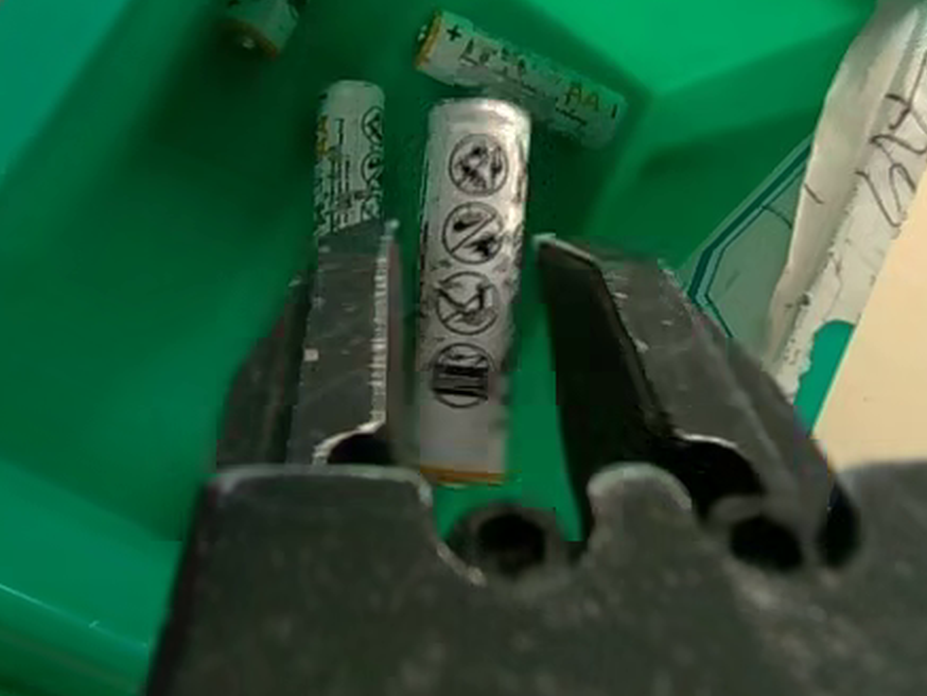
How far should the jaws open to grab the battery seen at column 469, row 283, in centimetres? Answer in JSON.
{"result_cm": 1.5}
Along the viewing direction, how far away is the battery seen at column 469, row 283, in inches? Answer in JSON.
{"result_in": 4.9}
